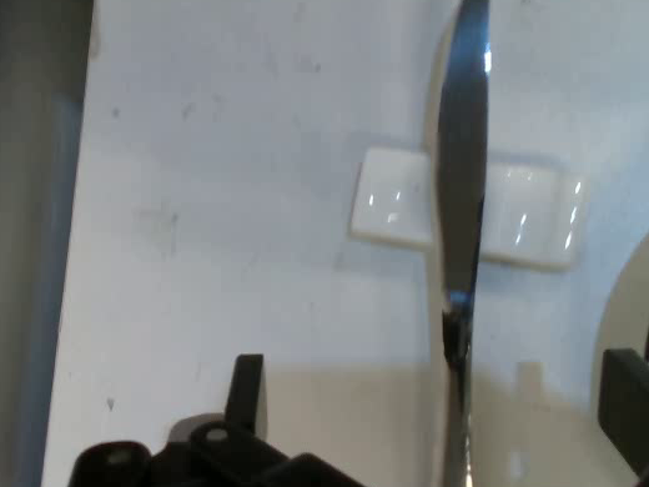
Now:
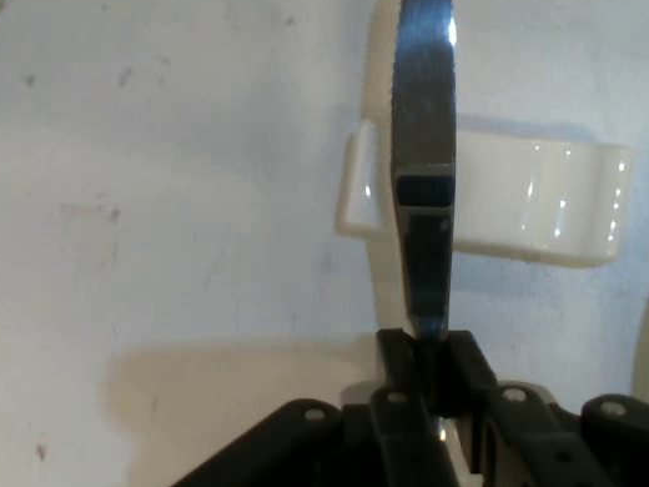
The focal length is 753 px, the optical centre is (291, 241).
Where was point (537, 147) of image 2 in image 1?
[509, 174]
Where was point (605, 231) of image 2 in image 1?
[562, 241]
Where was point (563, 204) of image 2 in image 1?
[524, 218]
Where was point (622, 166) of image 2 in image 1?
[577, 190]
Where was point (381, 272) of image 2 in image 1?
[383, 271]
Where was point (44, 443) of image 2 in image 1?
[112, 397]
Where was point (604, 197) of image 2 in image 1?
[562, 215]
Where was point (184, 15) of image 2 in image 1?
[235, 61]
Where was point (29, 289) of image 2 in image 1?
[107, 275]
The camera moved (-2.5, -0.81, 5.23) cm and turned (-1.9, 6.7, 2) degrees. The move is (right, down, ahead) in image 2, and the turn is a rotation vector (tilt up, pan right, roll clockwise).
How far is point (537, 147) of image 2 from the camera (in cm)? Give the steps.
In image 1: (509, 174)
Lens distortion: small
With the camera's turn undone = (509, 174) rotated by (1.9, -6.7, -2) degrees = (414, 145)
Parallax in x = 414 - 537 = -123 px
Pixels from centre = 414 - 291 = 123 px
Depth = (focal length · move right - pixels from centre · move ahead) / parallax = (753 · (-2.5) - 123 · 5.23) / (-123) = (-1882.5 - 643.29) / (-123) = -2525.79 / (-123) = 20.5 cm
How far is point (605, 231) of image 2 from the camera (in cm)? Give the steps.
In image 1: (562, 241)
Lens distortion: small
With the camera's turn undone = (562, 241) rotated by (1.9, -6.7, -2) degrees = (466, 209)
Parallax in x = 466 - 605 = -139 px
Pixels from centre = 466 - 291 = 175 px
Depth = (focal length · move right - pixels from centre · move ahead) / parallax = (753 · (-2.5) - 175 · 5.23) / (-139) = (-1882.5 - 915.25) / (-139) = -2797.75 / (-139) = 20.1 cm
